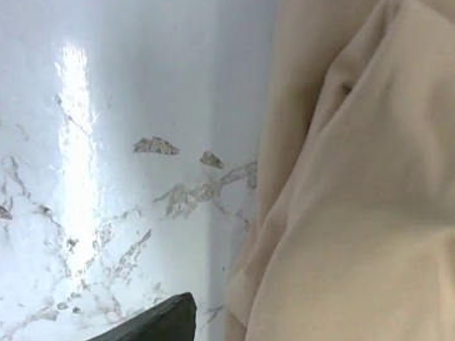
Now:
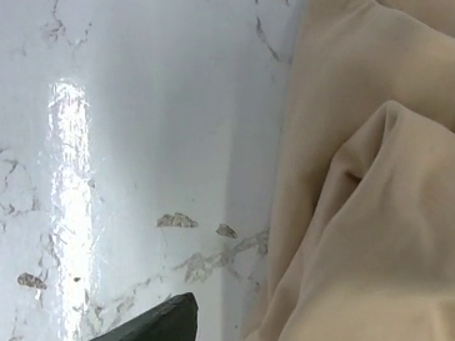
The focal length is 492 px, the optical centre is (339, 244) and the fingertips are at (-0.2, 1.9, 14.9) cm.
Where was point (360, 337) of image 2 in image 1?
[356, 276]
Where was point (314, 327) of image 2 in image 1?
[303, 262]
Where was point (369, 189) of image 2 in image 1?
[365, 94]
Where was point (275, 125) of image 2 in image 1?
[265, 38]
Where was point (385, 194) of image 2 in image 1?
[385, 100]
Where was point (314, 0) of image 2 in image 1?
out of view
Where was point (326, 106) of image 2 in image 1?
[322, 12]
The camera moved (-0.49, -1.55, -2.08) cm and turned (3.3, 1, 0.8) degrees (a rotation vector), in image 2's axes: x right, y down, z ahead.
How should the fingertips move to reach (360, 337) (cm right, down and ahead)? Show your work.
In image 1: (356, 276)
Lens distortion: small
Corrected for the turn = (356, 276) rotated by (-3.3, -1, -0.8) degrees = (348, 304)
Disparity in y = 304 − 337 = -33 px
Pixels from centre = 304 − 244 = 60 px
Depth = (focal length × move down − pixels from centre × move ahead) / disparity = (492 × (-1.55) − 60 × (-2.08)) / (-33) = (-762.6 − (-124.8)) / (-33) = -637.8 / (-33) = 19.3 cm
Right of the camera = (x − centre x) × depth / focal length = (360 − 339) × 19.3 / 492 = 0.8 cm
Down from the camera = (y − centre y) × depth / focal length = (337 − 244) × 19.3 / 492 = 3.6 cm
From the fingertips = (right, down, depth) − fingertips = (0.8, 3.6, 19.3) − (-0.2, 1.9, 14.9) = (1.0, 1.7, 4.4) cm
Between the fingers? no
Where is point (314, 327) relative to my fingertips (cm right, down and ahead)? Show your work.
In image 1: (303, 262)
Lens distortion: small
Corrected for the turn = (303, 262) rotated by (-3.3, -1, -0.8) degrees = (295, 291)
Disparity in y = 291 − 327 = -36 px
Pixels from centre = 291 − 244 = 47 px
Depth = (focal length × move down − pixels from centre × move ahead) / disparity = (492 × (-1.55) − 47 × (-2.08)) / (-36) = (-762.6 − (-97.76)) / (-36) = -664.84 / (-36) = 18.5 cm
Right of the camera = (x − centre x) × depth / focal length = (314 − 339) × 18.5 / 492 = -0.9 cm
Down from the camera = (y − centre y) × depth / focal length = (327 − 244) × 18.5 / 492 = 3.1 cm
From the fingertips = (right, down, depth) − fingertips = (-0.9, 3.1, 18.5) − (-0.2, 1.9, 14.9) = (-0.7, 1.2, 3.6) cm
Between the fingers? no
